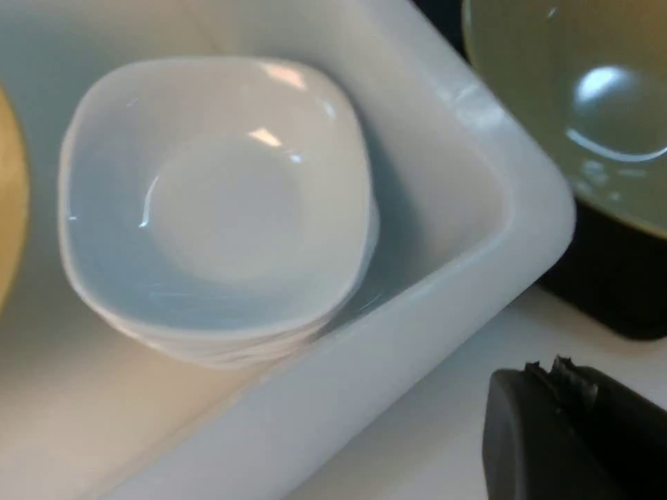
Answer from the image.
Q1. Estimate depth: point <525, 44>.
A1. Close to 0.354 m.

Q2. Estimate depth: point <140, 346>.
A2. Close to 0.327 m.

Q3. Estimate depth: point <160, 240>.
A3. Close to 0.262 m.

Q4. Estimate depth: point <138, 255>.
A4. Close to 0.255 m.

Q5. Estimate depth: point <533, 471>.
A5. Close to 0.086 m.

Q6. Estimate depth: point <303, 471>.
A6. Close to 0.186 m.

